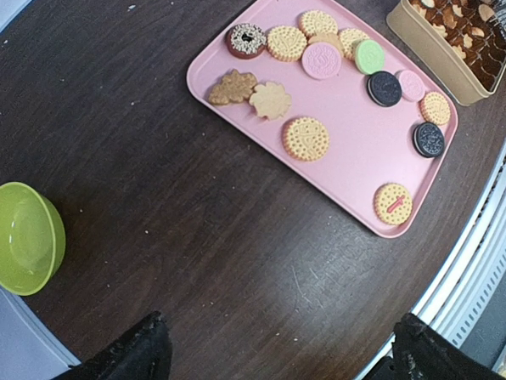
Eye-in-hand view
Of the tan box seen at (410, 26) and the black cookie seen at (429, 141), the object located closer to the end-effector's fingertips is the black cookie.
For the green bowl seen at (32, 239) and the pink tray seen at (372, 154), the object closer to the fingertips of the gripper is the pink tray.
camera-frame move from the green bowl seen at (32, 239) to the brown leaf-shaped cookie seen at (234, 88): 9.2 in to the right, 6.4 in up and 1.9 in forward
